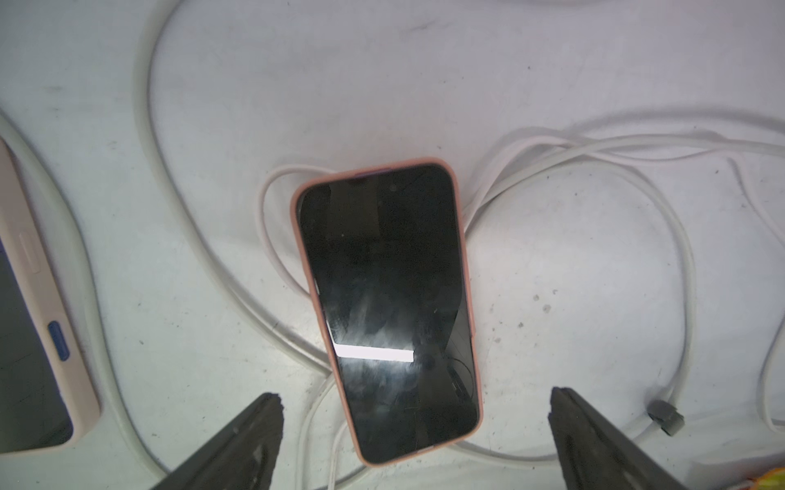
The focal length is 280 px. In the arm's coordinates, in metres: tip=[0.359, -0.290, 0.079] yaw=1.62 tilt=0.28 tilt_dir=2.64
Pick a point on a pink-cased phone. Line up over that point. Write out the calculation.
Pink-cased phone: at (80, 392)
Spot straight below the gripper: (390, 336)
Gap right in the image ~ -0.152 m
Gap up in the image ~ -0.027 m
Image right, in the arm's axes = (cos(yaw), sin(yaw)) = (cos(1.62), sin(1.62)) = (-0.049, 0.999)
Image up, in the arm's axes = (-sin(yaw), cos(yaw)) = (-0.999, -0.049)
Move = gap right * image right + gap up * image up = -0.152 * (-0.049, 0.999) + (-0.027) * (-0.999, -0.049) = (0.034, -0.151) m
New position = tip + move = (0.359, -0.290) + (0.034, -0.151) = (0.393, -0.441) m
Distance to move = sqrt(0.034**2 + (-0.151)**2) = 0.155 m
Lined up to begin with (within 0.02 m)? 0.155 >= 0.02, so no
